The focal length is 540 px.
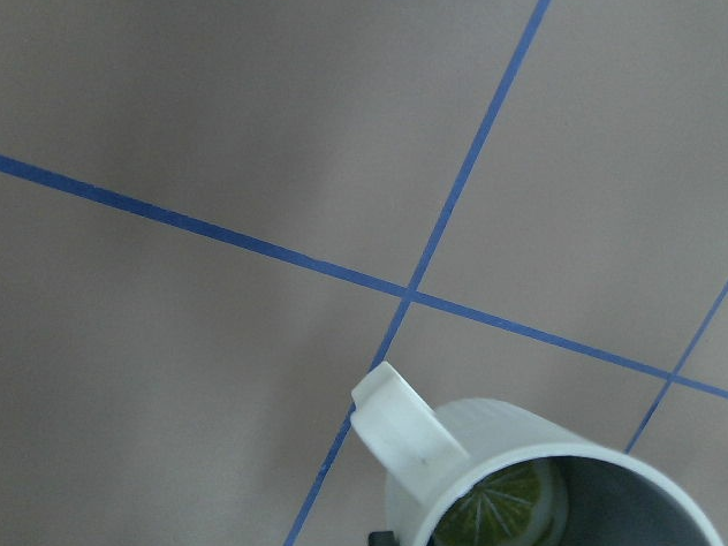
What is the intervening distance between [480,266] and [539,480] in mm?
290

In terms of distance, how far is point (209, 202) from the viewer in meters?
0.375

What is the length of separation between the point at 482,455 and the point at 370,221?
27.6 cm

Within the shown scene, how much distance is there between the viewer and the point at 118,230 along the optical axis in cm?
36.0

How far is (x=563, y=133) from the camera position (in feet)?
1.510

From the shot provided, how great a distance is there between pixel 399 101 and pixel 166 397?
28.8 cm

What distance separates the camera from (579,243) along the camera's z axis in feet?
1.681

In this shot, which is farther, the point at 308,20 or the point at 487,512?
the point at 308,20

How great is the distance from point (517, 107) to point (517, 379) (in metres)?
0.270

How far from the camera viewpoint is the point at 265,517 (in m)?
0.493

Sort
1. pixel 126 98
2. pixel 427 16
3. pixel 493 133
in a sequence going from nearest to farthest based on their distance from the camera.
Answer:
pixel 126 98 → pixel 427 16 → pixel 493 133

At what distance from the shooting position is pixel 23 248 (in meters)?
0.344

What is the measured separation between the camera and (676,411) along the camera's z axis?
0.671m

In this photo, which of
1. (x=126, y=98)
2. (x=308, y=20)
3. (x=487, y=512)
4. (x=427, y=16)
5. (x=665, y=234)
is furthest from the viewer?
(x=665, y=234)

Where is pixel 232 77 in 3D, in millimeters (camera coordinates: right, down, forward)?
(-86, -128, 352)

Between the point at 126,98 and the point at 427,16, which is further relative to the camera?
the point at 427,16

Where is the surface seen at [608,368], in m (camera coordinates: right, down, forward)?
(0.271, 0.105, 0.593)

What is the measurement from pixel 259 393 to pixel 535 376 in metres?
0.286

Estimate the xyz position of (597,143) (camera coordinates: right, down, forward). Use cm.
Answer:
(20.7, -11.5, 47.7)

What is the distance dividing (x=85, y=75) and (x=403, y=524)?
31.0 centimetres

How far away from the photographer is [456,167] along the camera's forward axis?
435mm

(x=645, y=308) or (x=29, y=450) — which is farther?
(x=645, y=308)

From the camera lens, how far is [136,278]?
37.5 cm
